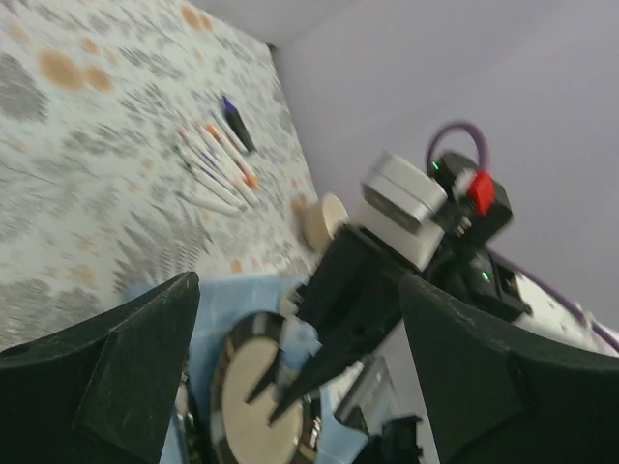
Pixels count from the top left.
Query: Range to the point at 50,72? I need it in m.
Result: 0.356 m
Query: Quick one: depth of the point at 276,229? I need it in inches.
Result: 24.8 in
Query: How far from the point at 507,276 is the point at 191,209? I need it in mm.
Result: 355 mm
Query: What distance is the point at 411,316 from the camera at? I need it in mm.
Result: 135 mm
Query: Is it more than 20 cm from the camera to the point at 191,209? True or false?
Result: true
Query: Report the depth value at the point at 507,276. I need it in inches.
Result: 13.6 in
